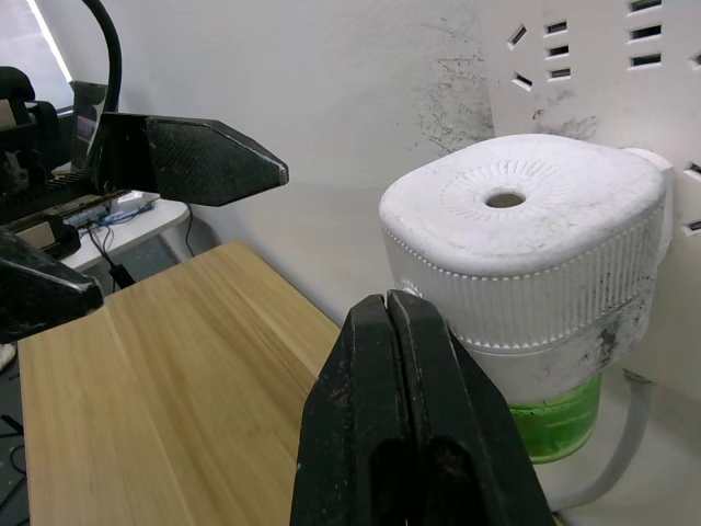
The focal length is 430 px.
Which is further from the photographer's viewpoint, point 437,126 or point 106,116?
point 437,126

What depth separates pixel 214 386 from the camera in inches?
16.08

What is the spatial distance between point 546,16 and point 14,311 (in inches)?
5.83

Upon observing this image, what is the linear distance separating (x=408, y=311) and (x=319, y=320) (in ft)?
1.251

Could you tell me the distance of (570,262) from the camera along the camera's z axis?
0.078 metres

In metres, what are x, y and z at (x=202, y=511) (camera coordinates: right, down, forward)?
(-0.109, 0.186, 0.311)

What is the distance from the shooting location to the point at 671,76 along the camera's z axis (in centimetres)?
9.5

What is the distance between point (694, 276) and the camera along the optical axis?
0.343 feet

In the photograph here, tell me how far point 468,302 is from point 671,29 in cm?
7.7

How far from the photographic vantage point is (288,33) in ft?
0.929

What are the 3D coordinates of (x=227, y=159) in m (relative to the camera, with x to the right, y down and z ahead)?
(-0.040, -0.032, 0.137)

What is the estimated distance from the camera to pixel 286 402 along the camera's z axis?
0.380m

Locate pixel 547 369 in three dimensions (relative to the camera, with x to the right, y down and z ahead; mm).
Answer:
(43, 24, 92)

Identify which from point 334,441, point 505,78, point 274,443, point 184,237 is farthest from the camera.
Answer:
point 184,237

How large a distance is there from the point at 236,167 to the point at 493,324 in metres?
0.094

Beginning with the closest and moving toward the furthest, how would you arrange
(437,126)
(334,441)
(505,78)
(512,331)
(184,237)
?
1. (334,441)
2. (512,331)
3. (505,78)
4. (437,126)
5. (184,237)

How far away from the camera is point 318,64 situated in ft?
0.885

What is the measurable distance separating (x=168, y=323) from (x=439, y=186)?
47.1cm

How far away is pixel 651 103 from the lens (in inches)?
3.95

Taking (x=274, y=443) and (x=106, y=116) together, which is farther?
(x=274, y=443)

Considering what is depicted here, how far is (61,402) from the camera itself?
418mm

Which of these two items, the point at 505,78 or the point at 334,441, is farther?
the point at 505,78

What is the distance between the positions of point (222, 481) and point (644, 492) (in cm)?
27.9
